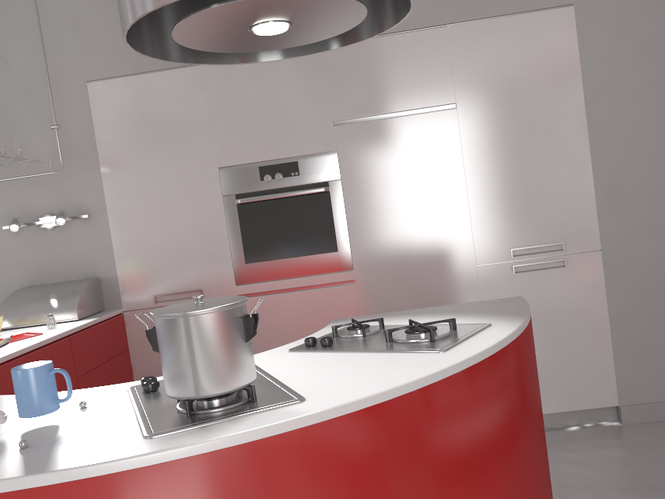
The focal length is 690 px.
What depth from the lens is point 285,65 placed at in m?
3.38

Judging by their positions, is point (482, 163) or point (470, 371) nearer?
point (470, 371)

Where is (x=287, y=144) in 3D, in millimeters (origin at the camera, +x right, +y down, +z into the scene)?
(-222, -518, 3407)

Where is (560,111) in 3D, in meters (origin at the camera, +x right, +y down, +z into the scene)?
(1.09, -0.66, 3.29)

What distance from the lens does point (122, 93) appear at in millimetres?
3453

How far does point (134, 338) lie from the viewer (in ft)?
11.6

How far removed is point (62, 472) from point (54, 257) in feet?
8.72

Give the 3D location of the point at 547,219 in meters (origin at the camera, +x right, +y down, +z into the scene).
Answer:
(1.04, -0.15, 3.33)

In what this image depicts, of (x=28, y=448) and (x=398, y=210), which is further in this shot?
(x=398, y=210)

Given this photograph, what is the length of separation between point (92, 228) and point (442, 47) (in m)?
1.96

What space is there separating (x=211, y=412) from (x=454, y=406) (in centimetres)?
50

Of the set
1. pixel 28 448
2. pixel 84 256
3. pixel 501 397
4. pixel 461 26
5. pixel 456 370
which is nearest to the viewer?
pixel 28 448

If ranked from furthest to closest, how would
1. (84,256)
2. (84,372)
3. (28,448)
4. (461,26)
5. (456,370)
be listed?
(84,256)
(461,26)
(84,372)
(456,370)
(28,448)

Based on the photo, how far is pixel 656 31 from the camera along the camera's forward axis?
10.6ft

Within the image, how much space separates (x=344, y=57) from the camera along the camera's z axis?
336cm

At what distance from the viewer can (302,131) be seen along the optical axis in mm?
3397

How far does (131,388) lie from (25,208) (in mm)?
2289

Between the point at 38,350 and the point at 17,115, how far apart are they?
1.43 meters

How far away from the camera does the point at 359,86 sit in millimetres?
3361

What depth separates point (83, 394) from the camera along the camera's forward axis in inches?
64.2

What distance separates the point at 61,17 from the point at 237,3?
2.49m

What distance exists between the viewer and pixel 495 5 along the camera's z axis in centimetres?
328

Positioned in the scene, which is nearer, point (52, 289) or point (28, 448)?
point (28, 448)
